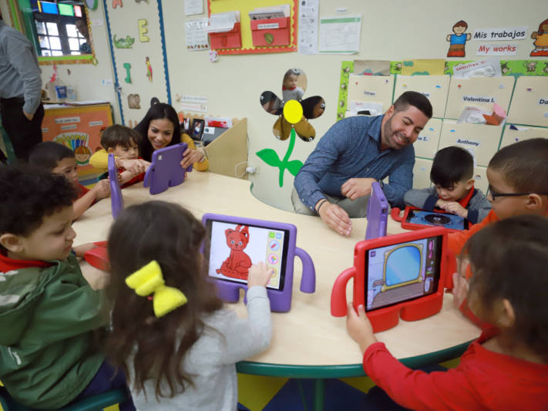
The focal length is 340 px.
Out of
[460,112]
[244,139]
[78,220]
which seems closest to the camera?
[78,220]

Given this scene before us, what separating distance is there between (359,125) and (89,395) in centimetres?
165

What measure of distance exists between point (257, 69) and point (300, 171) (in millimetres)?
1372

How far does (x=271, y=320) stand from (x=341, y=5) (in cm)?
212

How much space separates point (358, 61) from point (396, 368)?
200 cm

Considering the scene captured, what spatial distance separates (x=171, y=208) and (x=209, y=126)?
261cm

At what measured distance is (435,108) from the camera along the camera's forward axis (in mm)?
2045

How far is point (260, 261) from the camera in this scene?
95cm

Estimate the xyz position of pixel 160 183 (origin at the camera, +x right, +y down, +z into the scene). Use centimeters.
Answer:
(-59, -12, 181)

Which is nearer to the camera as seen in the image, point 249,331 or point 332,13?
point 249,331

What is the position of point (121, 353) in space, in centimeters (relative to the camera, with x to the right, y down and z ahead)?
(-32, 31, 73)

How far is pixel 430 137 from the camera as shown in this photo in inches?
83.9

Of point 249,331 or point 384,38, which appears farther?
point 384,38

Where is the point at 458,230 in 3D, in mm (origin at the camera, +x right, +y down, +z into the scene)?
(706, 97, 1307)

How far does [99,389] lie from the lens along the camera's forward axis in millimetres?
899

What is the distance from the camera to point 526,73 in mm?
1741

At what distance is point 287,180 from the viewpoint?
2962 millimetres

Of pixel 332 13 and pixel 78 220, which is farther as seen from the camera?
pixel 332 13

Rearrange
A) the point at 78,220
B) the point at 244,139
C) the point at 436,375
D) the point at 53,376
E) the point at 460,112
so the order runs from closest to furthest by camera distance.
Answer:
the point at 436,375 → the point at 53,376 → the point at 78,220 → the point at 460,112 → the point at 244,139

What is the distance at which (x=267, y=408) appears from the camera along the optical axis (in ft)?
4.61

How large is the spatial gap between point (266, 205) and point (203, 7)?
6.78 ft

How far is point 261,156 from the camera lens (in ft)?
9.95

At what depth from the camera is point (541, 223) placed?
610 mm
